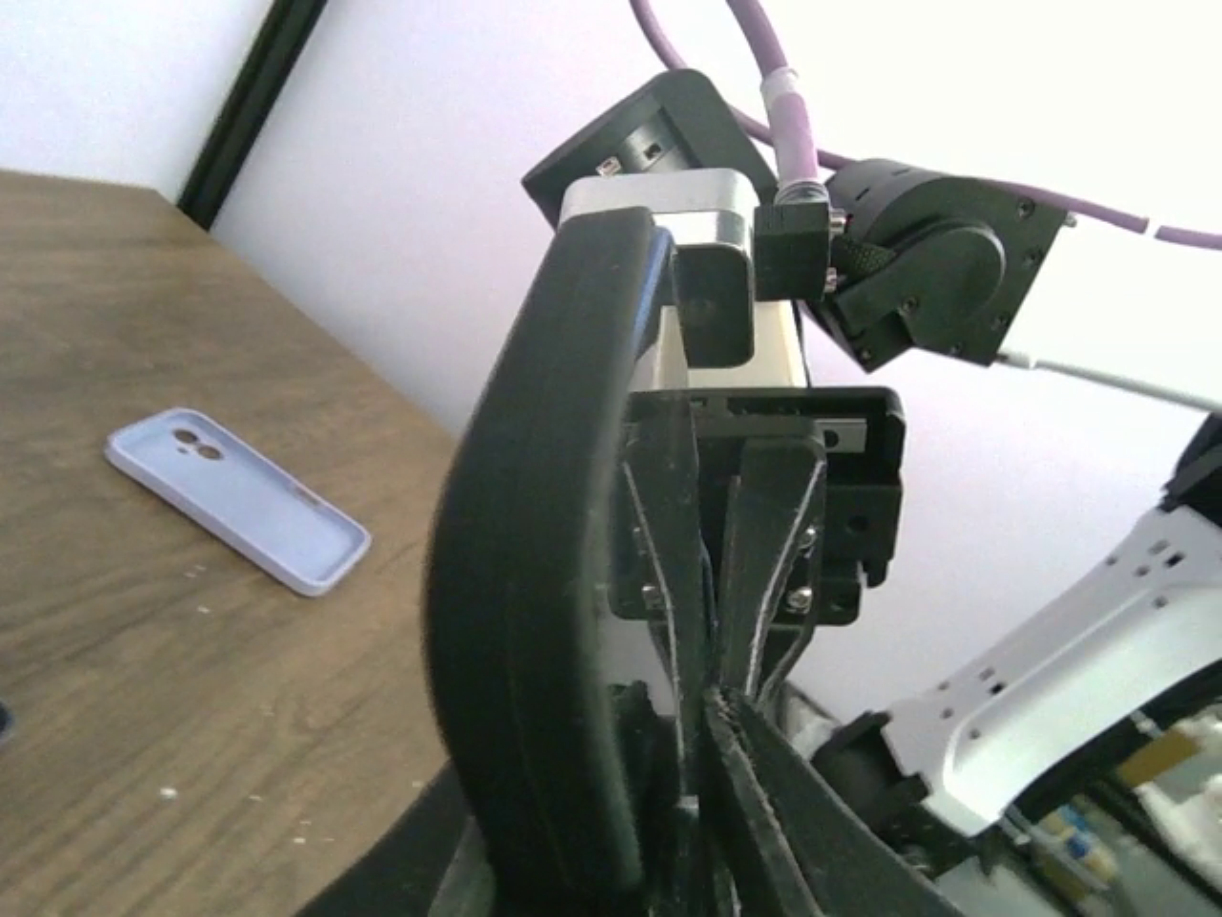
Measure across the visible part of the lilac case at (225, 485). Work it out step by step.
True span ≈ 15.5 cm
Edges: (134, 423), (348, 571)
Apparent span = √((348 - 134)² + (571 - 423)²) = 260 px
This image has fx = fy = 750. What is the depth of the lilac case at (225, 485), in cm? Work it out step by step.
Distance = focal length · true span / apparent span = 750 · 15.5 / 260 = 44.7 cm
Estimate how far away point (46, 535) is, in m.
0.364
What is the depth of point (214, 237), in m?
0.796
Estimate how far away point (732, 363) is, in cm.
18.6
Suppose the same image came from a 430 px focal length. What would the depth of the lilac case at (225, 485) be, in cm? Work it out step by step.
Distance = focal length · true span / apparent span = 430 · 15.5 / 260 = 25.6 cm
